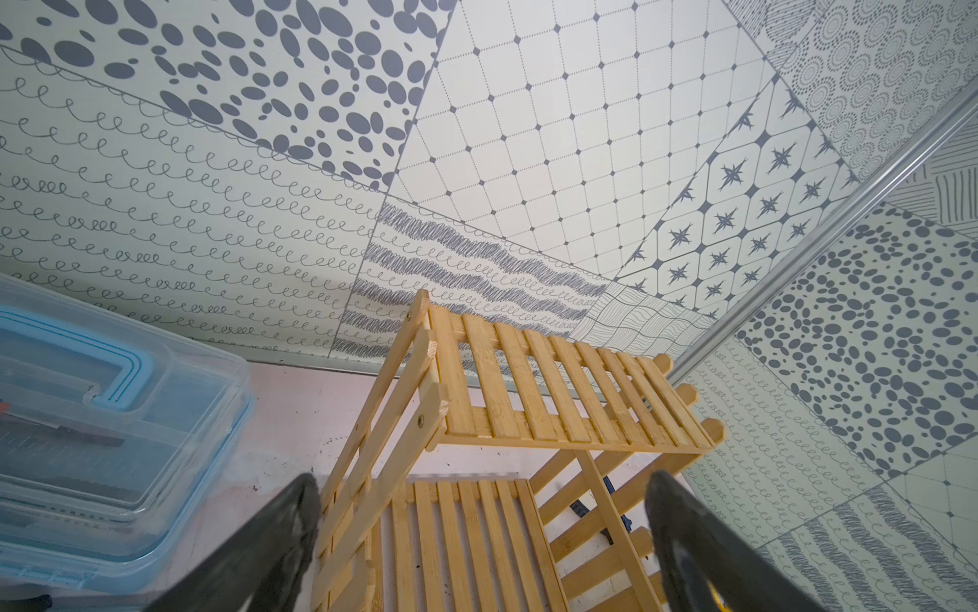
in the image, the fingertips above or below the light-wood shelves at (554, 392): Below.
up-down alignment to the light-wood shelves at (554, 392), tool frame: 8.6 cm down.
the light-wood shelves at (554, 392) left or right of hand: Right.
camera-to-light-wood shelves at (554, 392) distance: 25.6 cm.
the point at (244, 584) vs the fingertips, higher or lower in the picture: Lower.
